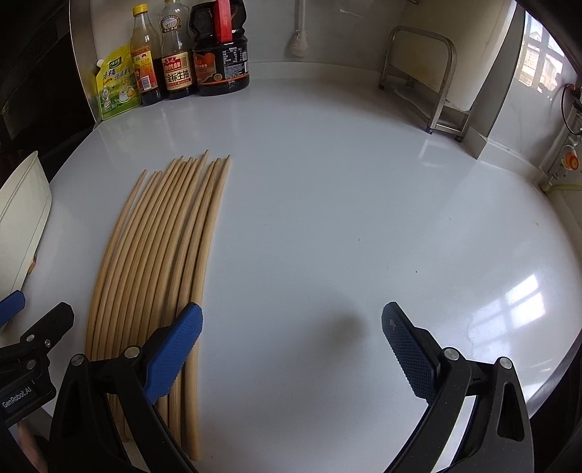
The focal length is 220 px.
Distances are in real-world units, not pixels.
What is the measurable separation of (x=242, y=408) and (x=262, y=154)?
0.691 feet

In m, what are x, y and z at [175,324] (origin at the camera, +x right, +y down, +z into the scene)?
(-0.052, 0.034, 0.086)

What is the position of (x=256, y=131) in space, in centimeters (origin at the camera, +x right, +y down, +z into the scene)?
(-4.2, -13.6, 23.4)

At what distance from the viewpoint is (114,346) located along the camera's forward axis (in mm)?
99

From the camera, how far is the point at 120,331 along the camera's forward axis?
106 mm

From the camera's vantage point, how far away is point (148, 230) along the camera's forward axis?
149mm

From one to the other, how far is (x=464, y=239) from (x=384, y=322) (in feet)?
0.432

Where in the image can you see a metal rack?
(451, 63)

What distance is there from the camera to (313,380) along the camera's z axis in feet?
0.343

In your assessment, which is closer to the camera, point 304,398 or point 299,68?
point 304,398

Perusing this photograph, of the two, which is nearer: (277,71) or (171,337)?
(171,337)

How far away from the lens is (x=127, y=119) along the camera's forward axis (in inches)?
11.97

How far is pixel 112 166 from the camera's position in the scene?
0.208 meters

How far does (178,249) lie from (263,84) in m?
0.382

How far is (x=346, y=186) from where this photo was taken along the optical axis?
18.6 centimetres

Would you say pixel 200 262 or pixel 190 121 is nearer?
pixel 200 262

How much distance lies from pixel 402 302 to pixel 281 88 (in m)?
0.400

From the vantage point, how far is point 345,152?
216 millimetres
